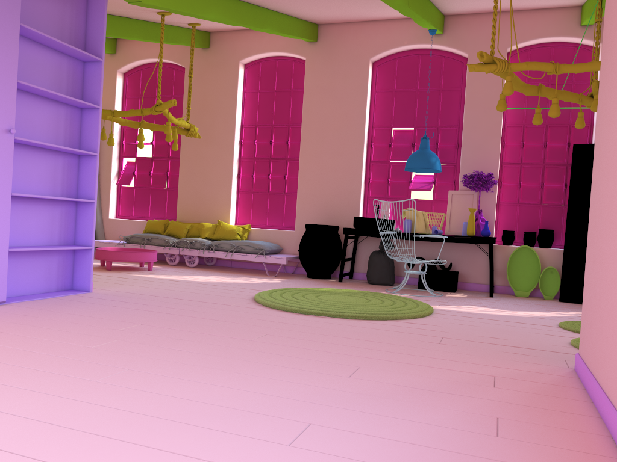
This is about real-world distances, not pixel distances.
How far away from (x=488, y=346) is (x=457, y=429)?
191cm

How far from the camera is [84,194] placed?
5415 millimetres

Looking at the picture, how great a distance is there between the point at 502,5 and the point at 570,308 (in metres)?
4.13

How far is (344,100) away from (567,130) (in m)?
3.37

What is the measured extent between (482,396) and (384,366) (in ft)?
2.15

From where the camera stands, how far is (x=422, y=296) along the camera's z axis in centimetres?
682

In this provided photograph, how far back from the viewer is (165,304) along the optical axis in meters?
5.00

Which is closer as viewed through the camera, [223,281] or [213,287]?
[213,287]

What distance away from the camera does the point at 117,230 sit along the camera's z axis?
10.1 meters

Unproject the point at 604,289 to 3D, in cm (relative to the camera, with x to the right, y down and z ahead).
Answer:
(153, 27, 276)

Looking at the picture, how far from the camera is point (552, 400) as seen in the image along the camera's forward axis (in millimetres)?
2751

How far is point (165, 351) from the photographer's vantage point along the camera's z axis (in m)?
3.27

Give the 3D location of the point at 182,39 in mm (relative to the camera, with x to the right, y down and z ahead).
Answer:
(-2053, -3221, 8690)

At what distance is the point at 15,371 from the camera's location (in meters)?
2.68

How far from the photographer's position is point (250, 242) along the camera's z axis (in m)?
8.43

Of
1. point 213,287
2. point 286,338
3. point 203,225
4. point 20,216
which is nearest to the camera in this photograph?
point 286,338

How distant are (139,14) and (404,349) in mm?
5872

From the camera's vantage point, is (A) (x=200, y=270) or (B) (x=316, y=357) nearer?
(B) (x=316, y=357)

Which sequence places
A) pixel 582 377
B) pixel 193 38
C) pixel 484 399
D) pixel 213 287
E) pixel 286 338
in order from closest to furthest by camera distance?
pixel 484 399 → pixel 582 377 → pixel 286 338 → pixel 213 287 → pixel 193 38

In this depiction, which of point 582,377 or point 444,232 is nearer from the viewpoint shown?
point 582,377

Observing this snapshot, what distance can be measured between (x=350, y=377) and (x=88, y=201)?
3.55 meters

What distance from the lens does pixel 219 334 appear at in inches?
151

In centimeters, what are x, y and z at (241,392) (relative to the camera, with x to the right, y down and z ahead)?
(-32, 75, 257)
